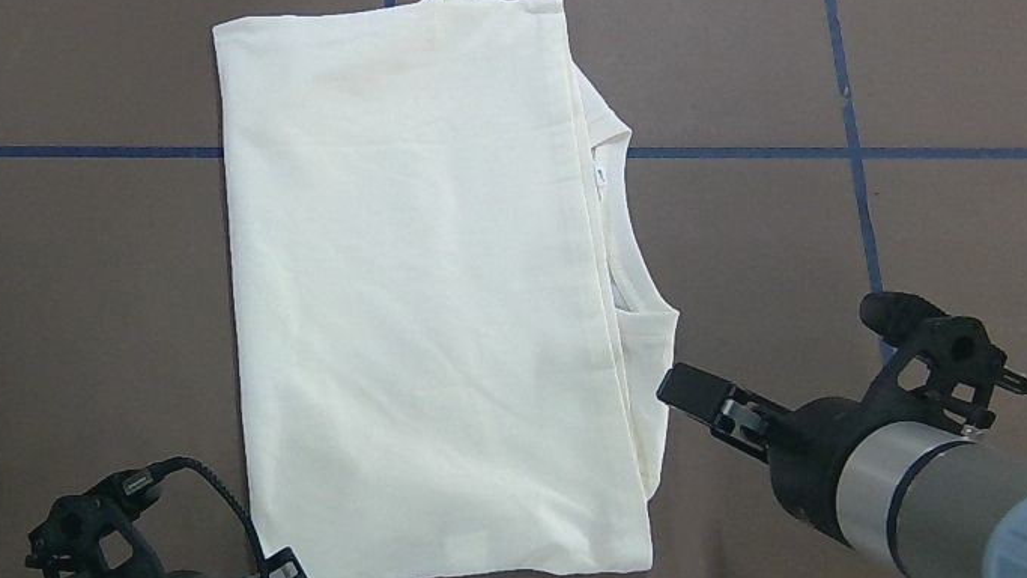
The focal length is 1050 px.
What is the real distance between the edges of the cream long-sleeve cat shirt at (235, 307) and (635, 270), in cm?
32.3
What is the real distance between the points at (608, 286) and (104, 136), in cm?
44.3
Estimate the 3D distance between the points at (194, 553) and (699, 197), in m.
0.499
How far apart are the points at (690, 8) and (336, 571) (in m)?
0.582
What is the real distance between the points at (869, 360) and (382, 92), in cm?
45.6
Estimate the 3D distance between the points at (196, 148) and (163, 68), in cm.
8.8
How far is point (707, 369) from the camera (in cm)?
83.3
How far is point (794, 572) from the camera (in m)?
0.782
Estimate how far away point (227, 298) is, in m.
0.842
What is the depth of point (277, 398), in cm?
80.5
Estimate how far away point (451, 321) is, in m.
0.839
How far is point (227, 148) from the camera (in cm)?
88.5
